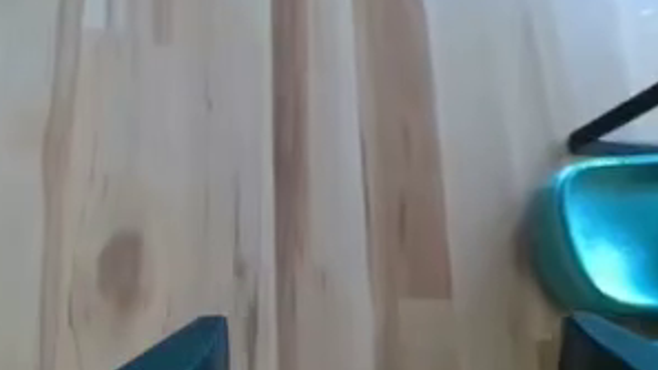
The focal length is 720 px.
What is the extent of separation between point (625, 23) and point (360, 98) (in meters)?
0.20

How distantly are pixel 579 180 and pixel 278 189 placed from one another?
152 millimetres

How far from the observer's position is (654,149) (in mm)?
419

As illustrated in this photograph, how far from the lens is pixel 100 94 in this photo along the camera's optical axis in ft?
1.04

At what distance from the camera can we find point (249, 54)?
349 millimetres

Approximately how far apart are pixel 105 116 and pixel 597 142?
0.860 ft

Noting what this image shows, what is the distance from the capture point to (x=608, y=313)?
34.7cm

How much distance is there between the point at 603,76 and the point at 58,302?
32.9cm

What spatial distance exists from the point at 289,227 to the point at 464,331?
9.7 cm

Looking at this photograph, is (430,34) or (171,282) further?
(430,34)

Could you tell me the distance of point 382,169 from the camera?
353 mm

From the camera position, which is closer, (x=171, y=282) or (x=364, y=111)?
(x=171, y=282)

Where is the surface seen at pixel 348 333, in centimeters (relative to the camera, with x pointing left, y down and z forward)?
(-0.9, 6.6, 31.7)

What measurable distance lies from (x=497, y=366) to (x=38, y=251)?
0.21 metres

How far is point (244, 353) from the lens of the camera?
29.7 cm

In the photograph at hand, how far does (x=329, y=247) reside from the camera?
1.077 feet

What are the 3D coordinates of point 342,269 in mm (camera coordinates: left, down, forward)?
(-6, 39, 327)

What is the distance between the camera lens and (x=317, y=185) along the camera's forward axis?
337 millimetres

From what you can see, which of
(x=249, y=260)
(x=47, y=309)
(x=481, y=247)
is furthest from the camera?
(x=481, y=247)

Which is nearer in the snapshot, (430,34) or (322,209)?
(322,209)

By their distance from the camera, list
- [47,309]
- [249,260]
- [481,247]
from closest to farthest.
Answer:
[47,309] < [249,260] < [481,247]

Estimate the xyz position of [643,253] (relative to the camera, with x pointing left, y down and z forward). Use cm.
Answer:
(-16.2, 3.6, 36.7)

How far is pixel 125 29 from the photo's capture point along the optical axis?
0.33m
